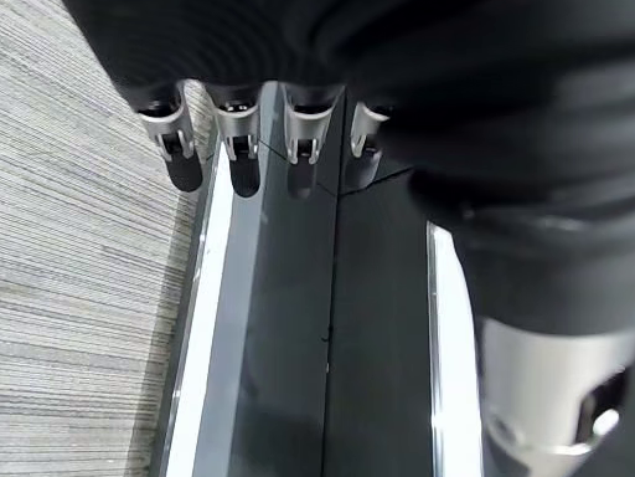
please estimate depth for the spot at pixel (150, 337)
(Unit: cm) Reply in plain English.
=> Measured from the camera, the spot at pixel (150, 337) is 69.5 cm away.
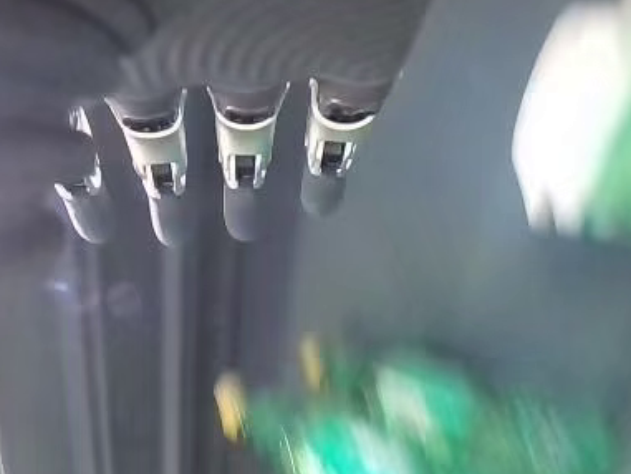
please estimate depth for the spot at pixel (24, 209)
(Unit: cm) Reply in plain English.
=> Measured from the camera, the spot at pixel (24, 209) is 5.8 cm away.
